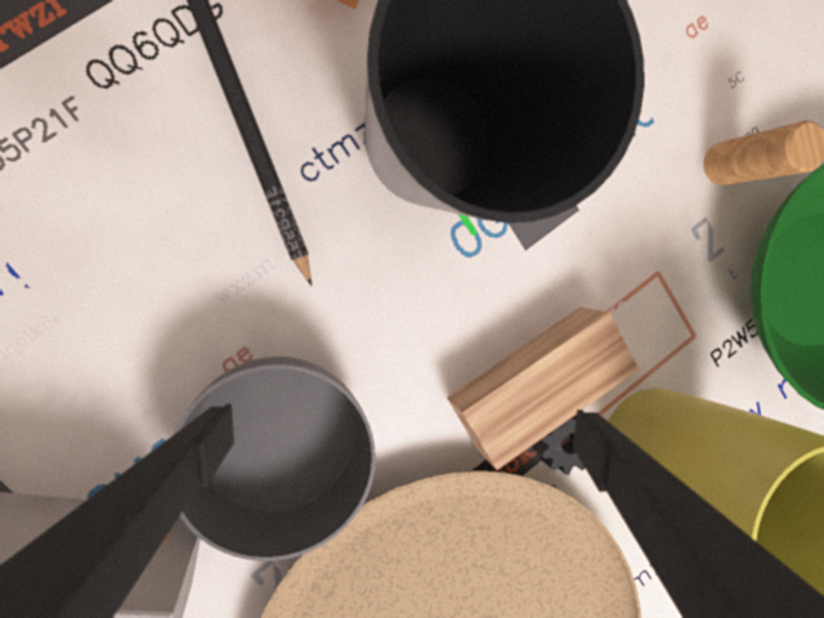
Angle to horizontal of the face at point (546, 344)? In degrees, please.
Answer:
about 90°
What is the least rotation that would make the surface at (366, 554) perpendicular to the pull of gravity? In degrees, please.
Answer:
about 0°
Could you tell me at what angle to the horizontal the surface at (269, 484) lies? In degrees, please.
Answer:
about 0°
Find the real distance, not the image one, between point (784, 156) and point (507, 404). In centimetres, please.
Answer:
about 16 cm
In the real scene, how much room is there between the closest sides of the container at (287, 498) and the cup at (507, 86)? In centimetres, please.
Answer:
about 8 cm
